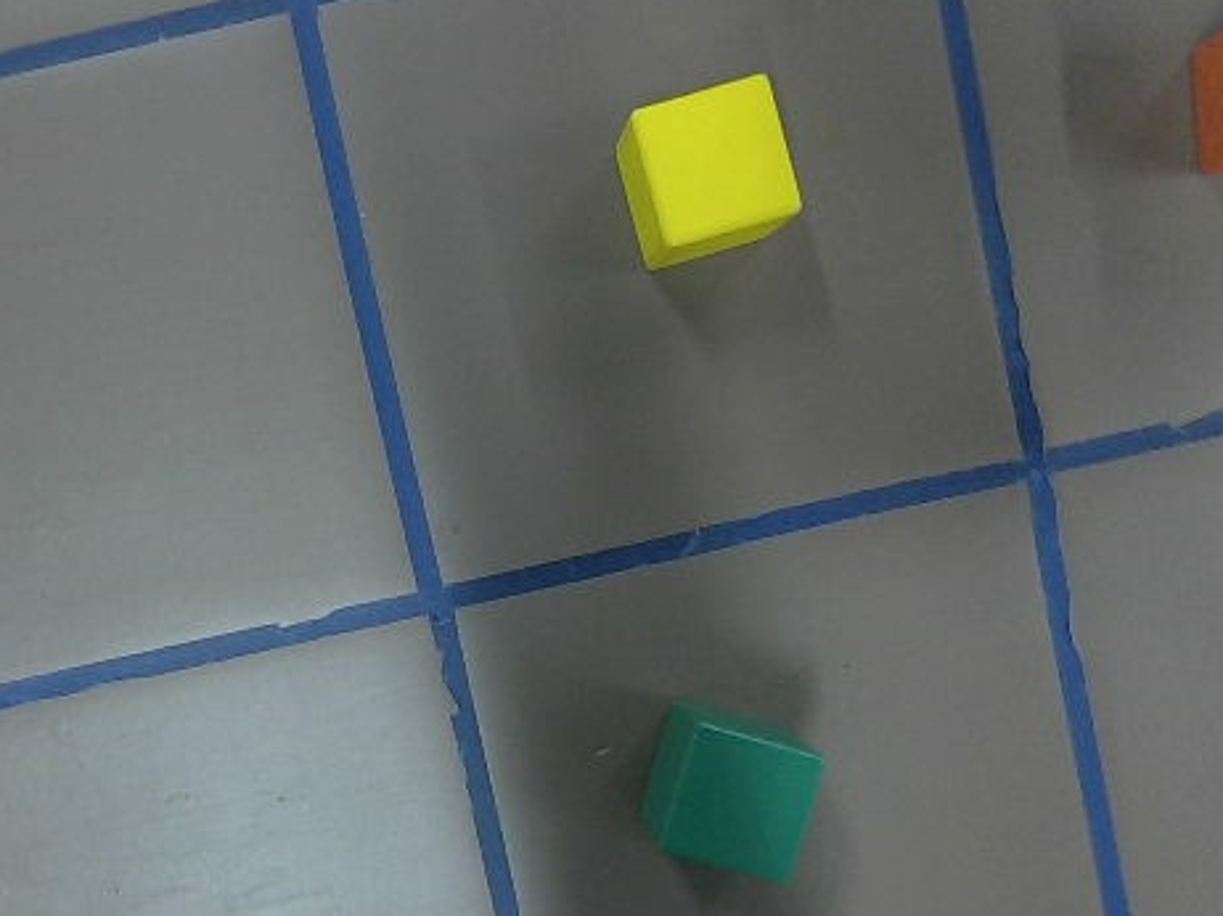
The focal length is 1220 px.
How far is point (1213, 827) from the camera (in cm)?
49.1
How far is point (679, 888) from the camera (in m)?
0.493
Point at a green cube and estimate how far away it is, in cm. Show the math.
Location: (731, 800)
Opposite edges: (712, 865), (751, 722)
Span in the image = √((751 − 712)² + (865 − 722)²) = 148 px
Real span ≈ 5.4 cm
Distance from the camera = focal length × real span ÷ span in the image = 1220 × 5.4 ÷ 148 = 44.5 cm
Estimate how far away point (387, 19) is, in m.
0.470
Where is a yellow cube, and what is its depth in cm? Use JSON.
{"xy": [700, 157], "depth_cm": 42.7}
